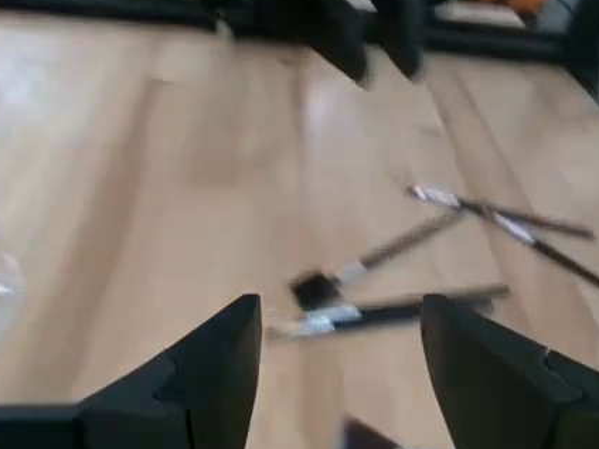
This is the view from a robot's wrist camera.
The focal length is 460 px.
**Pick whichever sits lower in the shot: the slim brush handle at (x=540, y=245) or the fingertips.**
The fingertips

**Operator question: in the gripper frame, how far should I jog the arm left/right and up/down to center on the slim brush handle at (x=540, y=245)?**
Right: 159 mm, down: 61 mm

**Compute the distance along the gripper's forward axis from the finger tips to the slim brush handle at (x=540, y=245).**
Approximately 208 mm

